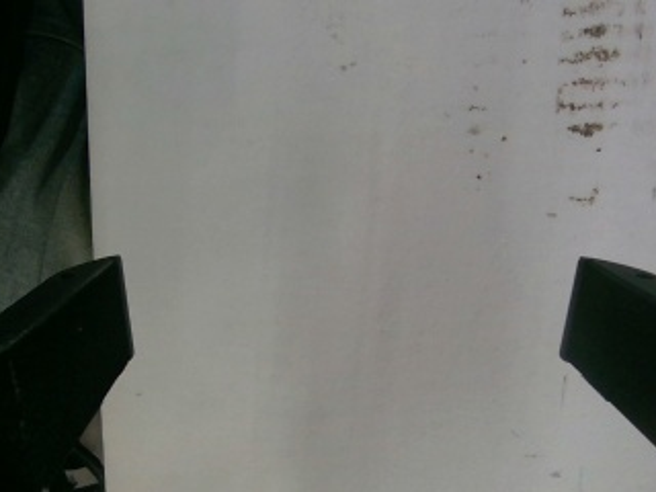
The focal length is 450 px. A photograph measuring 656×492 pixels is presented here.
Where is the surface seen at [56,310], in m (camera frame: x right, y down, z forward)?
(-0.043, 0.010, 0.068)

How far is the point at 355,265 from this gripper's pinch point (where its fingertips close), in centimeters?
10.8

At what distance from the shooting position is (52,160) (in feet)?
0.985

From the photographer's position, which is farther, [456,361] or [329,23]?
[456,361]

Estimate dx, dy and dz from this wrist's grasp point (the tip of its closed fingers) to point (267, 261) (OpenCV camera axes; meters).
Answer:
(-0.032, 0.001, 0.104)

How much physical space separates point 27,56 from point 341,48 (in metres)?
0.233

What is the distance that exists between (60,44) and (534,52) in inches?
12.14

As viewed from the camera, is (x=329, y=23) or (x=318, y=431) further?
(x=318, y=431)

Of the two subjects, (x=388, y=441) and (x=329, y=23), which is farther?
(x=388, y=441)

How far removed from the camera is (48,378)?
0.065 m

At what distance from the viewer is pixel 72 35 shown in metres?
0.312

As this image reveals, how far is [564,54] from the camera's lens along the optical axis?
0.216 meters

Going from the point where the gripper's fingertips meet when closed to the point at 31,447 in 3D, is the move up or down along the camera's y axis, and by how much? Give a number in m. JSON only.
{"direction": "down", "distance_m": 0.023}

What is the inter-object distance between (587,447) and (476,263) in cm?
11.6

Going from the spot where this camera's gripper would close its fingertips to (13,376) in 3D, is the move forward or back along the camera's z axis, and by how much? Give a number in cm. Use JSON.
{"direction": "back", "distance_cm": 5.4}

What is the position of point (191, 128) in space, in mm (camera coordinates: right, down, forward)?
(-65, -56, 207)

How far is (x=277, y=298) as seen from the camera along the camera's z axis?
21.9cm

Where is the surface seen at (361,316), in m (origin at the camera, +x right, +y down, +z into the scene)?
(0.016, 0.035, 0.223)

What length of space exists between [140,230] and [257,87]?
8.8 cm

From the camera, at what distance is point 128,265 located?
0.696 feet

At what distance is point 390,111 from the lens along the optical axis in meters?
0.213

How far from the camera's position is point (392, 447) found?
0.232 metres

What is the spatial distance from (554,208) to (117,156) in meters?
0.213

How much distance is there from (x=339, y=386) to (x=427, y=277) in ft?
0.231

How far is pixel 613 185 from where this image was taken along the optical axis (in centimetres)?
22.5
